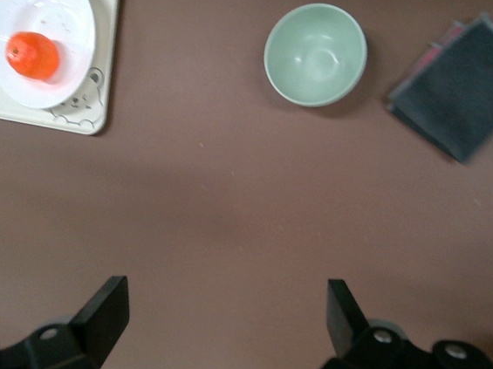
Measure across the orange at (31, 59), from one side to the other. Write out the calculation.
True size ≈ 7.3 cm
Edges: (24, 76), (42, 35)
Apparent size = √((42 - 24)² + (76 - 35)²) = 45 px
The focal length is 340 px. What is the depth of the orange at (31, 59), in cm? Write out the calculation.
Depth = focal length · true size / apparent size = 340 · 7.3 / 45 = 55.2 cm
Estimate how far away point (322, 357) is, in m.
0.47
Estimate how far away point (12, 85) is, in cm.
60.7
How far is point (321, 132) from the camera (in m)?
0.45
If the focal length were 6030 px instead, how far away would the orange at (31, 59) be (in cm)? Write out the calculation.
Depth = focal length · true size / apparent size = 6030 · 7.3 / 45 = 978.2 cm
